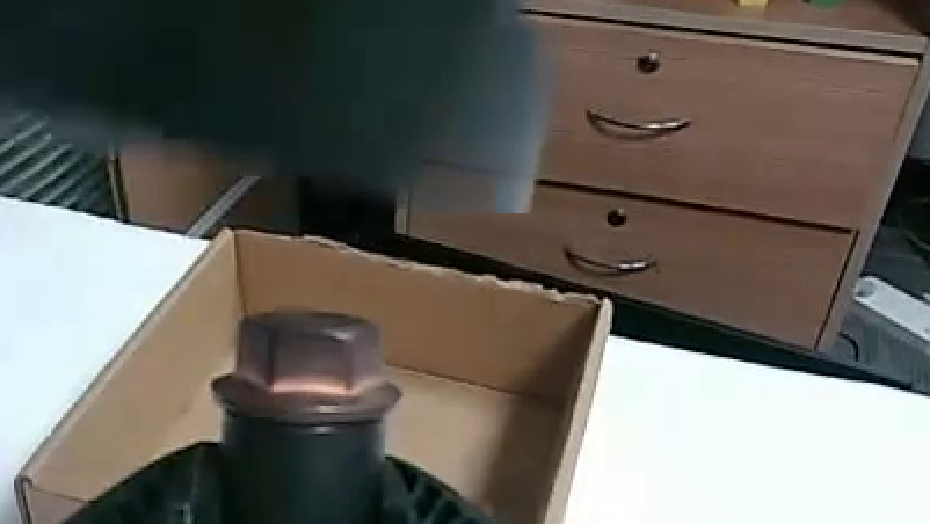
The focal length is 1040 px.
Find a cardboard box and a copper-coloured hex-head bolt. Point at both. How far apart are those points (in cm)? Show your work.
Cardboard box: pixel (492, 360), depth: about 42.5 cm
Copper-coloured hex-head bolt: pixel (307, 369), depth: about 12.1 cm
Difference across the image: about 6.9 cm
Depth difference = 42.5 - 12.1 = 30.4 cm
Distance = sqrt(difference across the image^2 + depth difference^2) = sqrt(6.9^2 + 30.4^2) = 31.2 cm
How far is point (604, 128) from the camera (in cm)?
129.4
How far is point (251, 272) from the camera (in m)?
0.441
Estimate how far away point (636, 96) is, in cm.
125.3
